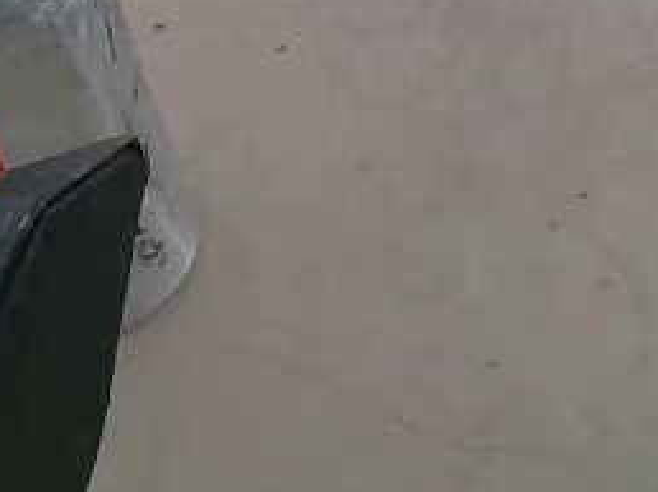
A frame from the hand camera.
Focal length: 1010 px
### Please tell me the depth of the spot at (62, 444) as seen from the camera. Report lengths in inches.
3.2

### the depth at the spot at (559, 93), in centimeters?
24.0

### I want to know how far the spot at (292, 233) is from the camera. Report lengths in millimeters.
218

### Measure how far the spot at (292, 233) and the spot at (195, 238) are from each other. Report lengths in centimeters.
2.0

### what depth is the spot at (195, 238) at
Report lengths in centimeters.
21.6

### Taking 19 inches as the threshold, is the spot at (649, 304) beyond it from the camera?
nope

